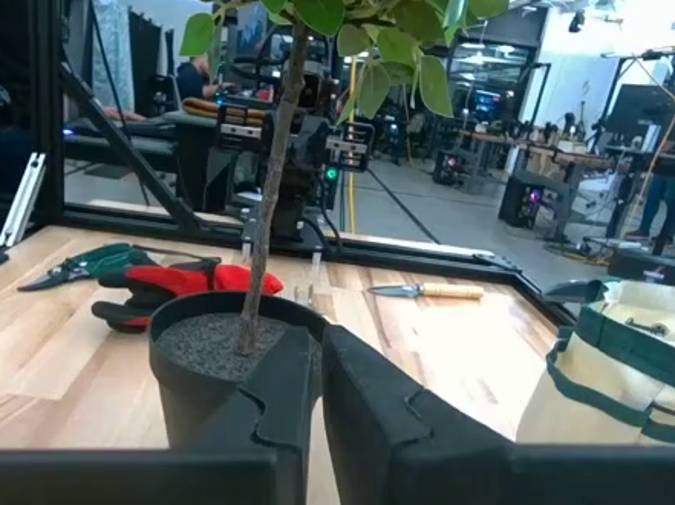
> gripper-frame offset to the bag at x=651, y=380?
7.3 inches right / 3.6 inches down / 4.8 inches forward
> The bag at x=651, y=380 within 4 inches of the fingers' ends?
nope
